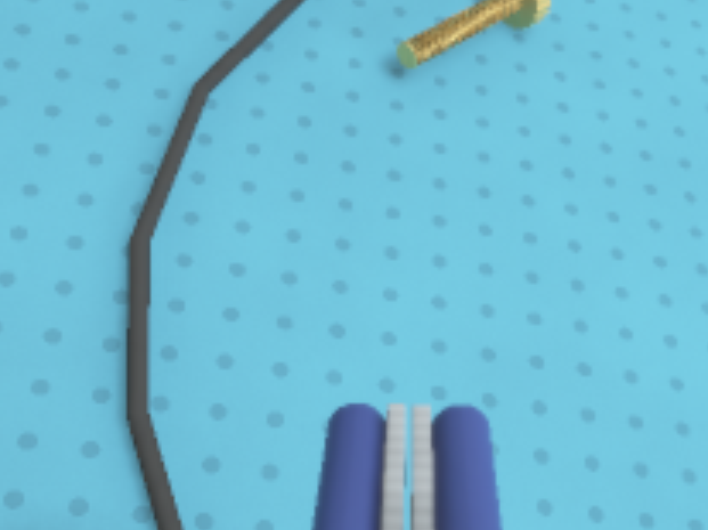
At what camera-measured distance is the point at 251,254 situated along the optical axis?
209mm

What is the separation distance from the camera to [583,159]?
0.794 feet

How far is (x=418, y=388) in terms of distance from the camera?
0.663 ft

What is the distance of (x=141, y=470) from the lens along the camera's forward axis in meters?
0.181

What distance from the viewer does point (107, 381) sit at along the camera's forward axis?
7.46 inches

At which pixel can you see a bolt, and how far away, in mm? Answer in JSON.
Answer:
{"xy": [504, 5], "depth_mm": 249}
